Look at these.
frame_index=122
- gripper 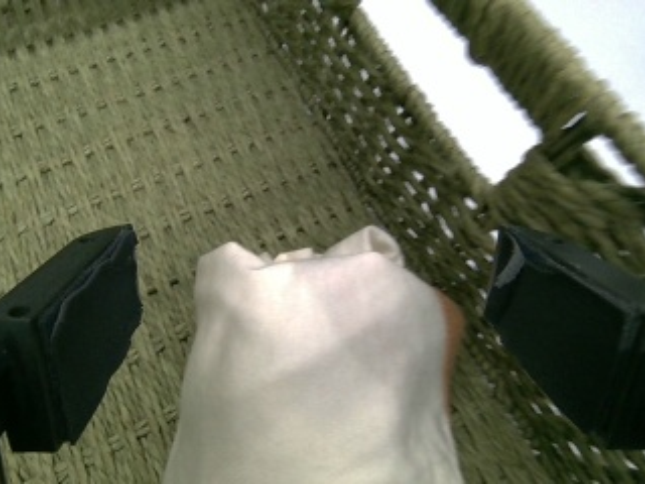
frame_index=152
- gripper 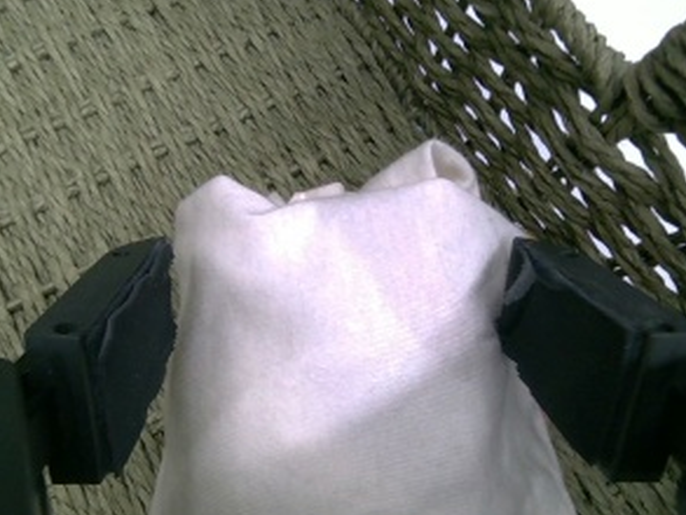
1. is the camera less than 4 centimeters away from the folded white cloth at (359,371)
no
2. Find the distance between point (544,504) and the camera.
8.9 centimeters
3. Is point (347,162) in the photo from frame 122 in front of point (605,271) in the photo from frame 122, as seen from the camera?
no
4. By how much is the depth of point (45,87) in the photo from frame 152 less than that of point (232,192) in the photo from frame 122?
4.2 centimeters
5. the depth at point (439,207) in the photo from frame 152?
8.9 centimeters
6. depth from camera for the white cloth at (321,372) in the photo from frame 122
11.9 centimeters
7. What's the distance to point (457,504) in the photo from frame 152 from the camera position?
8.6 centimeters
